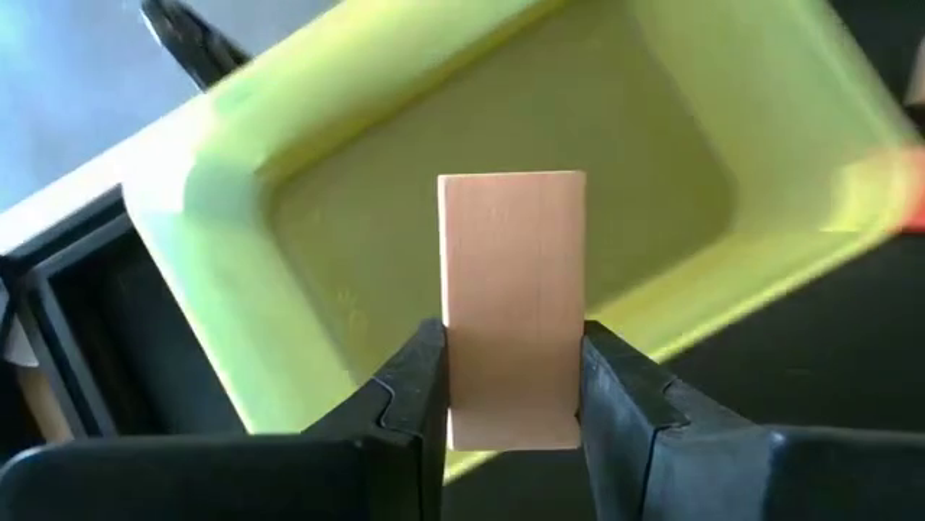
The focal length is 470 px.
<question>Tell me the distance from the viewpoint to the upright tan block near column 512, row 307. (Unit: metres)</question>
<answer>The upright tan block near column 512, row 307 sits about 0.093 m away.</answer>
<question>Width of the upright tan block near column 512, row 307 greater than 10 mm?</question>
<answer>yes</answer>
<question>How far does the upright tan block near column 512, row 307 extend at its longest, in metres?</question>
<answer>About 0.055 m.</answer>
